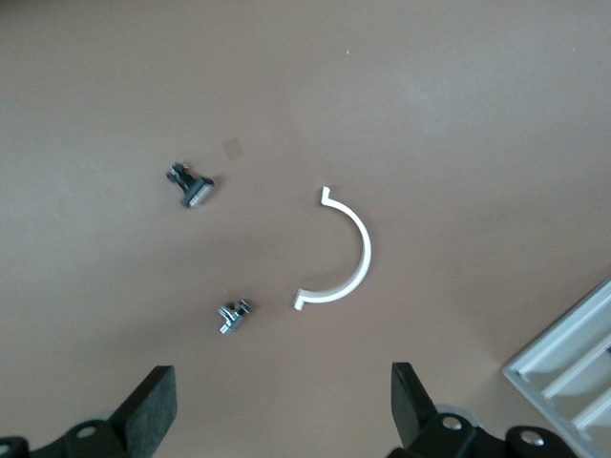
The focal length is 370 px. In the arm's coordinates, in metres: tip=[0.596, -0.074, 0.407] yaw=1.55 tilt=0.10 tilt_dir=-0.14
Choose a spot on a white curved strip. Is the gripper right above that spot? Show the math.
White curved strip: pixel (331, 295)
Going straight down, the gripper lands at: (305, 223)
Offset right in the picture ≈ 0.039 m
Offset up in the picture ≈ -0.110 m
Picture right, in the arm's axes = (cos(yaw), sin(yaw)) = (cos(1.55), sin(1.55)) = (0.021, 1.000)
Picture up, in the arm's axes = (-sin(yaw), cos(yaw)) = (-1.000, 0.021)
Move = offset right · picture right + offset up · picture up = 0.039 · (0.021, 1.000) + (-0.110) · (-1.000, 0.021) = (0.111, 0.037) m
Goal = tip + move = (0.596, -0.074) + (0.111, 0.037) = (0.707, -0.037) m
Distance to move = √(0.111² + 0.037²) = 0.117 m
Lined up (within 0.02 m)? 0.117 ≥ 0.02, so no
